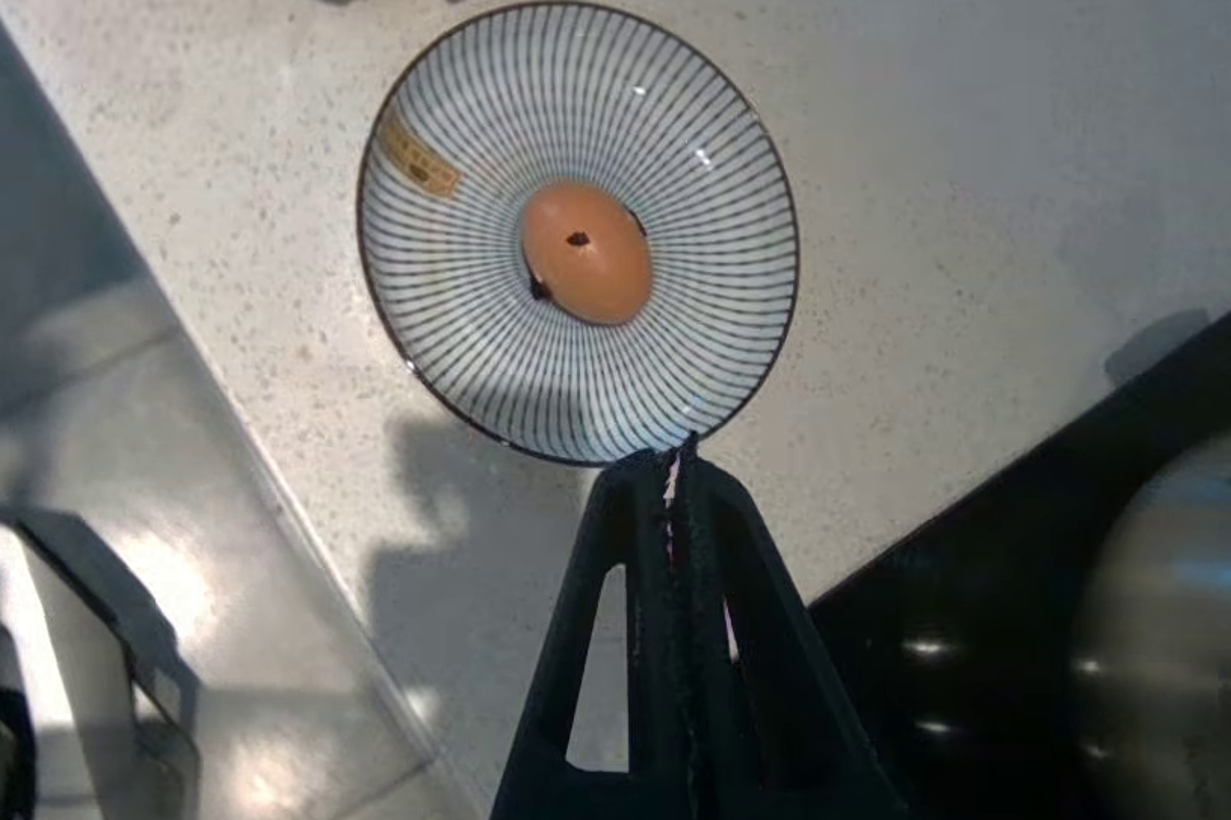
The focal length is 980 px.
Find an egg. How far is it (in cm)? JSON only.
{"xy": [583, 239], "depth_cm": 35.6}
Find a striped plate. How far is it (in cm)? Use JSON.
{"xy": [556, 95], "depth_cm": 39.3}
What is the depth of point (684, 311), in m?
0.414
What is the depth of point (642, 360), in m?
0.407
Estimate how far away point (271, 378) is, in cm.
36.7
